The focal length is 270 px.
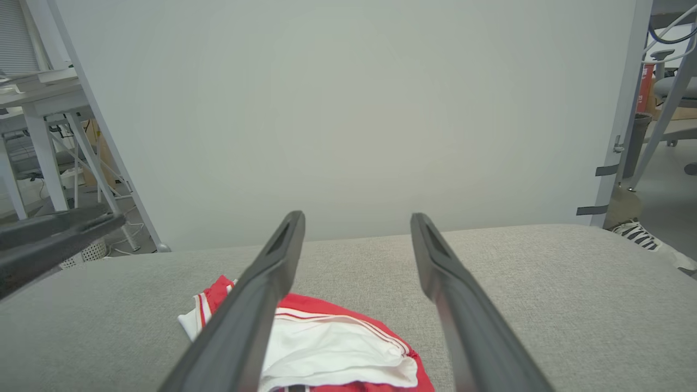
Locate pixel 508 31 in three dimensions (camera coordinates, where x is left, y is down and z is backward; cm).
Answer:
(-29.2, -29.6, -47.3)

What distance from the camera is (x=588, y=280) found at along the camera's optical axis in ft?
1.00

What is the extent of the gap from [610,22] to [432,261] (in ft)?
2.14

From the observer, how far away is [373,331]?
23.2 cm

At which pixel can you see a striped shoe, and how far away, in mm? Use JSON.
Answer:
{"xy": [637, 234], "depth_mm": 671}

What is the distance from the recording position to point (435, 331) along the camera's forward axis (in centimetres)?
26.5

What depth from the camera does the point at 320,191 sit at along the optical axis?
2.189 feet

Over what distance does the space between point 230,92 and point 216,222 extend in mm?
364

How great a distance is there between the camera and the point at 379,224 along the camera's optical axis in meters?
0.68

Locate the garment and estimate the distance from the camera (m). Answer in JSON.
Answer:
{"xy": [327, 342], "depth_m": 0.204}

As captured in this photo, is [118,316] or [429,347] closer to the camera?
[429,347]

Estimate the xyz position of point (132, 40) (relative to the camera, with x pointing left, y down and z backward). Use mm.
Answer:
(480, -345, -578)

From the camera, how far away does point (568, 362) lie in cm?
22.1

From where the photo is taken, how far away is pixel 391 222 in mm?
669

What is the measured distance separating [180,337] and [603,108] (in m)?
0.80

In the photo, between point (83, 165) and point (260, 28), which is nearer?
point (260, 28)

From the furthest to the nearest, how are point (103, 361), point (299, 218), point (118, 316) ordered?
point (118, 316) > point (103, 361) > point (299, 218)

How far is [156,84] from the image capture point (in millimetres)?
618

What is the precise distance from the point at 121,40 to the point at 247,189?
43.4 cm
